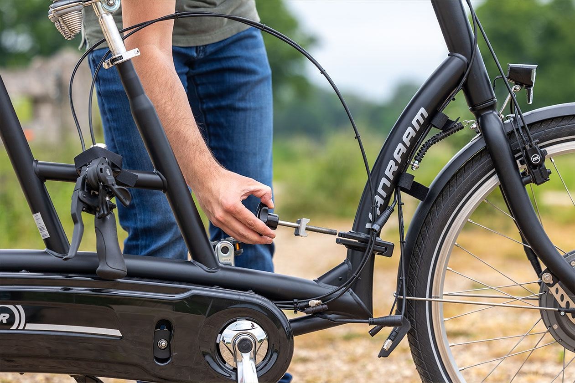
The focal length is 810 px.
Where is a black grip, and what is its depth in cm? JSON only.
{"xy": [108, 249], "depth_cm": 140.1}
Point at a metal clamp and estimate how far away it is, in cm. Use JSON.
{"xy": [121, 58], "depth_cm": 138.9}
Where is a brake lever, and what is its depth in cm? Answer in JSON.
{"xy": [77, 215], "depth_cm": 137.4}
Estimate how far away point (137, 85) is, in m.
1.416
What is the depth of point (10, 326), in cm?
141.4
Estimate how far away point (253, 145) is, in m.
1.757
